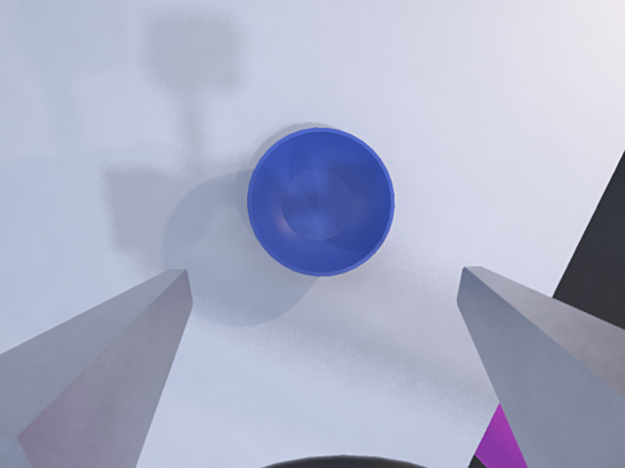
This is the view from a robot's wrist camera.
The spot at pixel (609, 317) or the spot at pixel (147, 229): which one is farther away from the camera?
the spot at pixel (609, 317)
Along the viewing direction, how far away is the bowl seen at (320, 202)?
29.1 cm
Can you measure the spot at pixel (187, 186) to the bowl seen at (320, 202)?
10.5 cm
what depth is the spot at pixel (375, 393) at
30.2 cm
